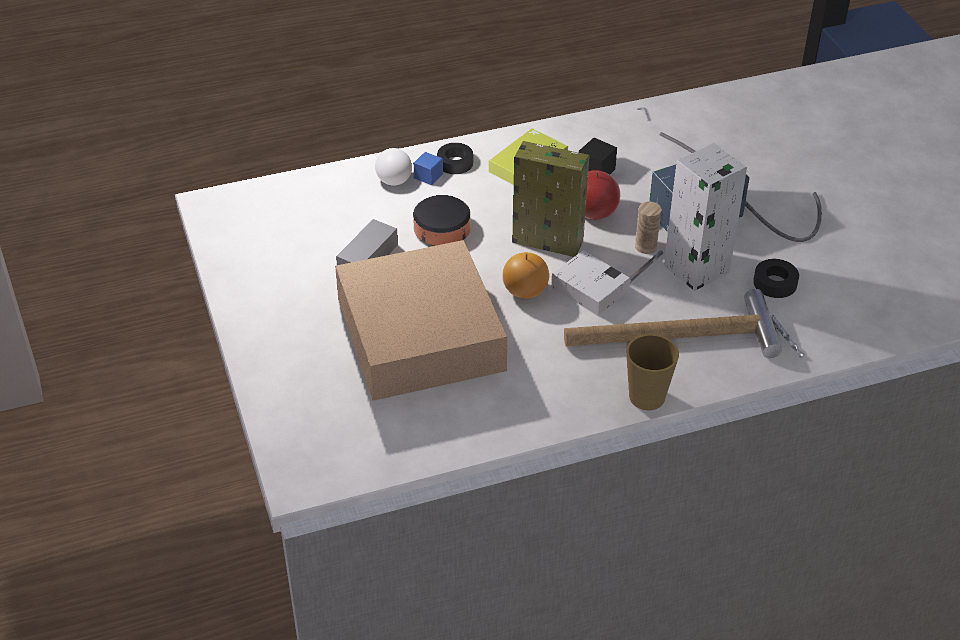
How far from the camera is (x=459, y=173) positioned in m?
2.269

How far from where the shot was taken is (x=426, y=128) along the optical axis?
3706 mm

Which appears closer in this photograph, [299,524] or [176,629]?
[299,524]

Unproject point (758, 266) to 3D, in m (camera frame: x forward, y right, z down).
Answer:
(2.093, 0.399, -0.077)

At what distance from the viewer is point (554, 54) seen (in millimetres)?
3943

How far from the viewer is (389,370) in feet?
6.231

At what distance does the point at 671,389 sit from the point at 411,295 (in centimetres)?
37.1

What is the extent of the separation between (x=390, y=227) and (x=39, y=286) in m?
1.440

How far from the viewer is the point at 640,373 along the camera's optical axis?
186.5cm

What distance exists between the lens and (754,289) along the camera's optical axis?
2.048 m

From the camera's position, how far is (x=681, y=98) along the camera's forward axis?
95.03 inches

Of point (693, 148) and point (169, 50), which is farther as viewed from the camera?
point (169, 50)

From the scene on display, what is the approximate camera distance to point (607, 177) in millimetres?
2160

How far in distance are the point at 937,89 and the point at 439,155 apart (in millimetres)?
850

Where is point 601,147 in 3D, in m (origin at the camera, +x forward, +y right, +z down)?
(2.249, 0.187, -0.265)

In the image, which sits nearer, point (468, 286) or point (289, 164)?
point (468, 286)

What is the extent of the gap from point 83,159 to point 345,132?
65.0cm
